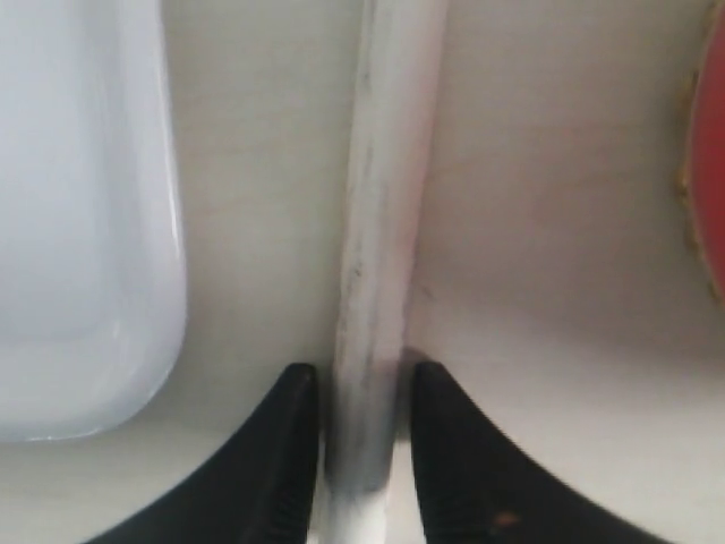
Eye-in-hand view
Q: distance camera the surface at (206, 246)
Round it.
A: It's about 11 centimetres away.
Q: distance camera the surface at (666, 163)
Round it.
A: It's about 10 centimetres away.
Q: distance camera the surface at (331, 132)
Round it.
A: It's about 10 centimetres away.
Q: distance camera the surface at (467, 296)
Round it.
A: It's about 11 centimetres away.
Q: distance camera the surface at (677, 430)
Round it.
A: It's about 12 centimetres away.
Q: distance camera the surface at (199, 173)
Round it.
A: It's about 10 centimetres away.
